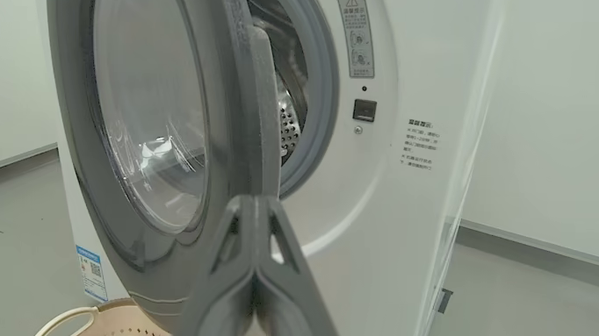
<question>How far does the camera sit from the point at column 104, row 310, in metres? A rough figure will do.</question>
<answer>Approx. 0.60m</answer>
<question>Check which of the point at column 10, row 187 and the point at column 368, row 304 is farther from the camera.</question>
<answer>The point at column 10, row 187</answer>
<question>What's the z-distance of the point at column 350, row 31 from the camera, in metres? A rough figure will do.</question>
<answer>Approx. 0.45m</answer>
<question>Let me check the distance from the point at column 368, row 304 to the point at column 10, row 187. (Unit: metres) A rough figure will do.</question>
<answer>Approx. 1.30m</answer>
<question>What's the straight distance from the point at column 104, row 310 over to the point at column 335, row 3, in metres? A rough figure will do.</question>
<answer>Approx. 0.52m</answer>
